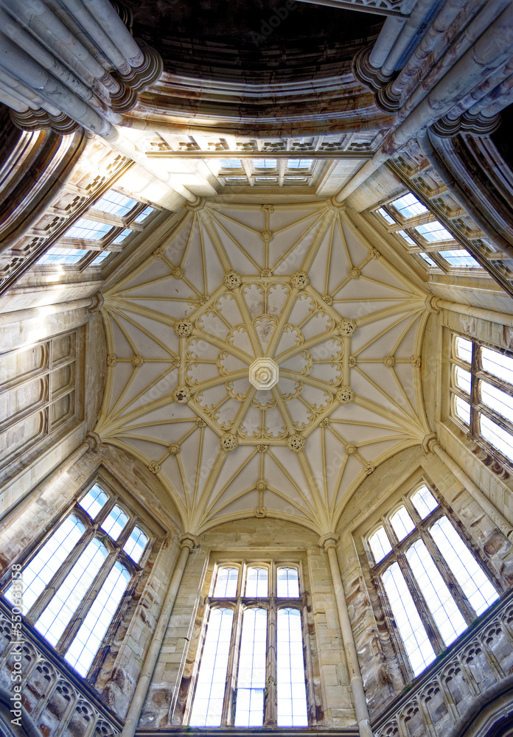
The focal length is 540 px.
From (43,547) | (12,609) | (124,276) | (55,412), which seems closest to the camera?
(12,609)

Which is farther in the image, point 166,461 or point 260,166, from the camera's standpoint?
point 166,461

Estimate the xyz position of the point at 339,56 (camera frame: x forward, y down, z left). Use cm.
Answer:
(1102, -634, -168)

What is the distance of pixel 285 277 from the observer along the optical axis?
21.4 m

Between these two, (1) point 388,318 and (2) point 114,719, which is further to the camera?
(1) point 388,318

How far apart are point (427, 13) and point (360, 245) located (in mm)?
12257

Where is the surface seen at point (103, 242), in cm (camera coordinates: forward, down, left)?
(1495, -347, 422)

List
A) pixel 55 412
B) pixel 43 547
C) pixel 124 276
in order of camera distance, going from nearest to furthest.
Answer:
pixel 43 547
pixel 55 412
pixel 124 276

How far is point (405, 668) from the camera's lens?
492 inches

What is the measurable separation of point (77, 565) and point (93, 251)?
8.52 metres

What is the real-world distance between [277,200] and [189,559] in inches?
503

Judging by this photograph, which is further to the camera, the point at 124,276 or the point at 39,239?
the point at 124,276

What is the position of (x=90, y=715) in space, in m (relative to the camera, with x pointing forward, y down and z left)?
(11.29, 7.22, 3.46)

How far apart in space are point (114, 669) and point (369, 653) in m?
6.24

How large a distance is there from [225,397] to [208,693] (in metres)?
11.6

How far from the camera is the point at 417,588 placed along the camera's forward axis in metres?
14.1

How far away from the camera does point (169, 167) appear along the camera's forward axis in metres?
13.9

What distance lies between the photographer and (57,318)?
49.5ft

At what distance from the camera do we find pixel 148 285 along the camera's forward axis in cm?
2038

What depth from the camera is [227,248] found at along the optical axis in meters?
20.7

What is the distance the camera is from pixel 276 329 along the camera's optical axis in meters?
22.4

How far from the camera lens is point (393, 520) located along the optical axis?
17469 millimetres

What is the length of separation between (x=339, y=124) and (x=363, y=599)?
12.2m
